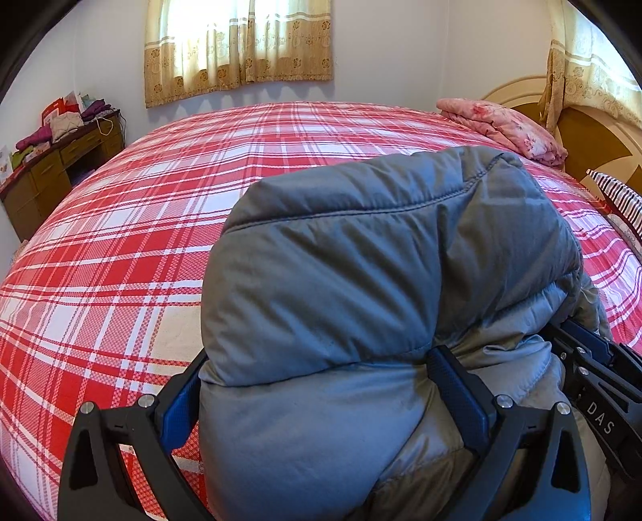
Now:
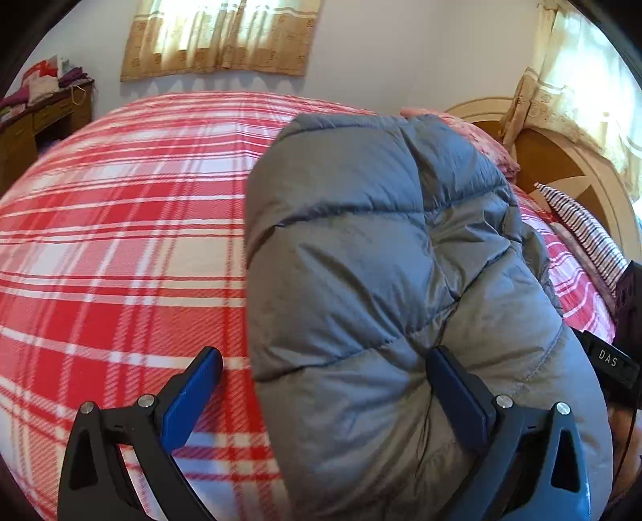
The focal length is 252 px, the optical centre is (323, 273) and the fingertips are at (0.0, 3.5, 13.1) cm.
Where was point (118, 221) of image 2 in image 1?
[116, 282]
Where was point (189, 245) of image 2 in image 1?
[176, 318]
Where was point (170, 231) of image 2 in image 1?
[160, 297]
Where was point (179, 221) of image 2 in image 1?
[170, 284]
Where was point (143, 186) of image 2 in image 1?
[143, 237]
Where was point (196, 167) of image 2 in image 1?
[199, 206]
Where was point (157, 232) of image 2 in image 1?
[147, 299]
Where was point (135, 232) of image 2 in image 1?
[128, 298]
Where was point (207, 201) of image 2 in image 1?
[202, 253]
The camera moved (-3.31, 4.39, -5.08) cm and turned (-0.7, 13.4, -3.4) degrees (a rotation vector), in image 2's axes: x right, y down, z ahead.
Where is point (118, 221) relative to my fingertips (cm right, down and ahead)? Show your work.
Match in image 1: (116, 282)
Lens distortion: too large to triangulate
Depth ≈ 17.4 cm
Right of the camera ≈ -19.2 cm
Down from the camera ≈ -5.0 cm
Offset = (right, down, depth) − fingertips = (-19.2, -5.0, 17.4) − (0.0, 3.5, 13.1) = (-19.2, -8.5, 4.3) cm
If I closed now, would that point be between the fingertips? no
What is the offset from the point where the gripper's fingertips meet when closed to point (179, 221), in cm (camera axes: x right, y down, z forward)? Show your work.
Match in image 1: (170, 284)
Lens distortion: large, but it mostly cancels out here
With the camera's turn undone = (170, 284) rotated by (0.7, -13.4, 3.4) degrees = (74, 270)
Shift in x = 74 − 179 = -105 px
Pixels from centre = 74 − 323 = -249 px
Depth = (focal length × move right − pixels from centre × move ahead) / shift = (252 × (-3.31) − (-249) × (-5.08)) / (-105) = (-834.12 − 1264.92) / (-105) = -2099.04 / (-105) = 20.0 cm
Right of the camera ≈ -13.1 cm
Down from the camera ≈ -4.7 cm
Offset = (right, down, depth) − fingertips = (-13.1, -4.7, 20.0) − (0.0, 3.5, 13.1) = (-13.1, -8.2, 6.9) cm
If I closed now, would that point be between the fingertips? no
